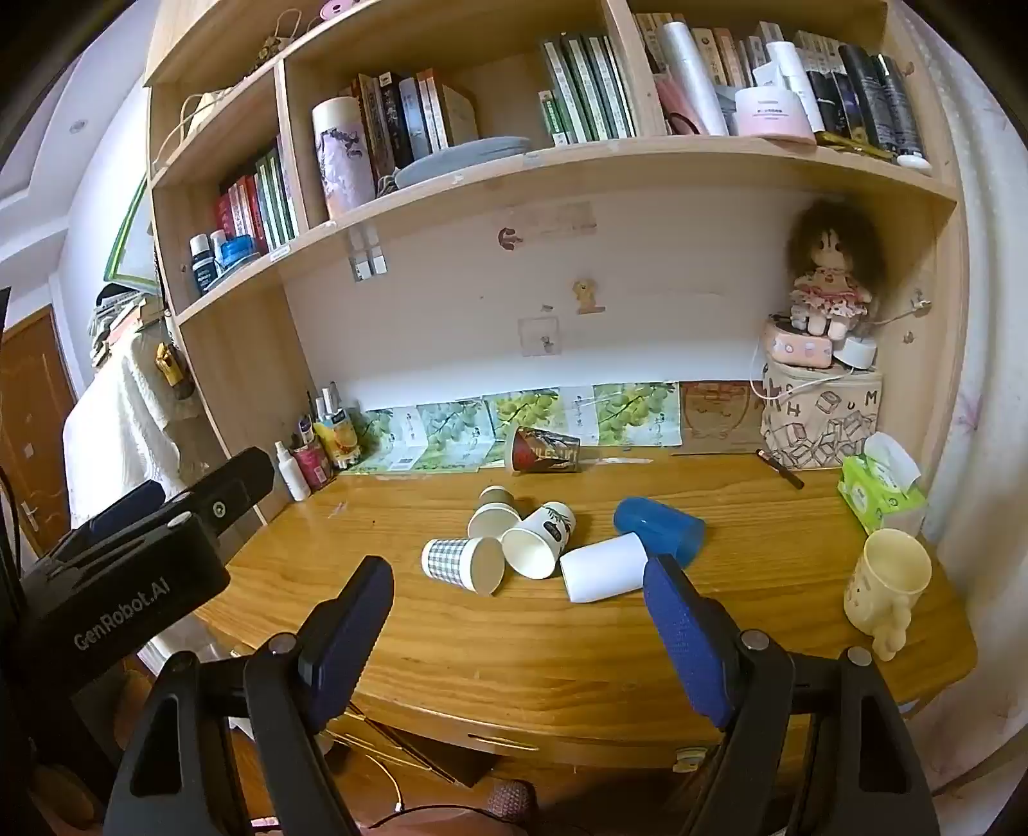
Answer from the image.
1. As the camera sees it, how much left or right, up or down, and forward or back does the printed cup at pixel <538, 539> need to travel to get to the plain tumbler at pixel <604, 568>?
0.067 meters right, 0.024 meters down, 0.041 meters back
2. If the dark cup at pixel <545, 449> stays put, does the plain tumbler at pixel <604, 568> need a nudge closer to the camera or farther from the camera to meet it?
farther
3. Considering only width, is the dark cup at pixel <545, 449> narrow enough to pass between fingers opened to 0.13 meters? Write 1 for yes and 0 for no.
1
